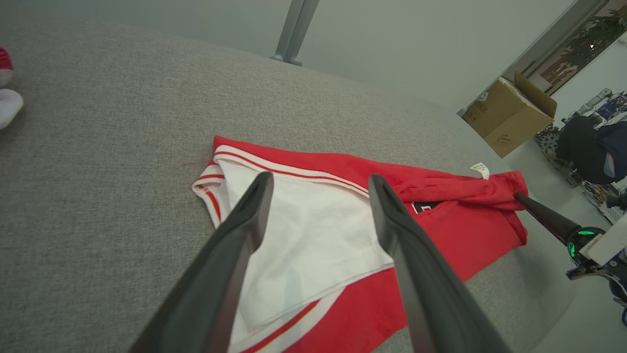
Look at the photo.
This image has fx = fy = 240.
Query: Hey, which is nearer the camera, the cardboard box at (509, 115) or the white sleeve at (313, 245)? Answer in a sentence.
Result: The white sleeve is closer.
Query: Pixel (62, 261) vs pixel (488, 243), which is nearer the lens? Tell me briefly.
Result: Closer: pixel (62, 261)
Query: Please report the distance between the lens and pixel (108, 124). (Unit: millimetres) No need to be exact. Answer in a sentence.
Result: I'd estimate 173 mm.
Query: Compare pixel (450, 209) with pixel (116, 296): which one is closer to the camera? Answer in a sentence.
Result: That would be pixel (116, 296).
Query: Length of the straight line joining pixel (229, 115) and the cardboard box at (509, 115), in millimetres? No need to be exact. Answer in a sentence.
Result: The distance is about 1188 mm.
Query: Can you estimate how far pixel (488, 243) is from the white sleeve at (313, 245), in millimetres? No need to be exact. Tell me briefly.
Result: Best guess: 240 mm.
Query: i need the depth for pixel (229, 115)
(Unit: millimetres) No need to be exact. Answer in a sentence.
Result: Its depth is about 232 mm.
